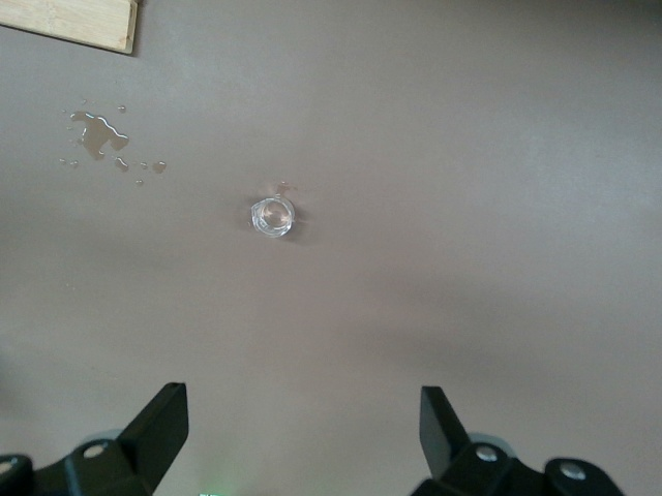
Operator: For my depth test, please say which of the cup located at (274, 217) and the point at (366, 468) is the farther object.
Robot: the point at (366, 468)
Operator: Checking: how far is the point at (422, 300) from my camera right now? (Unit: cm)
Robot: around 57.8 centimetres
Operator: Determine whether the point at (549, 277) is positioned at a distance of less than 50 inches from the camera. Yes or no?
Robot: yes
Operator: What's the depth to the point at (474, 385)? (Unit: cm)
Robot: around 60.7 centimetres
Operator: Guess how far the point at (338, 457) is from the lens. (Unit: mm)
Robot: around 636 millimetres
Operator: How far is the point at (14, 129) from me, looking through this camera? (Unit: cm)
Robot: around 52.8 centimetres
